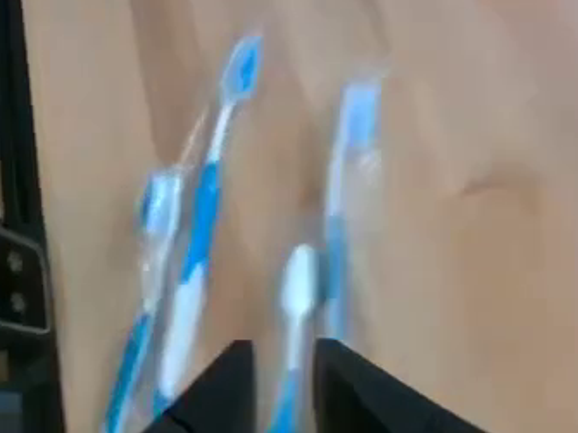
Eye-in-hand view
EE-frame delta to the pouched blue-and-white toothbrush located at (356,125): right by 43 mm / up by 27 mm / forward by 175 mm
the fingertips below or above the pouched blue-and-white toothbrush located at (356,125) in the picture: below
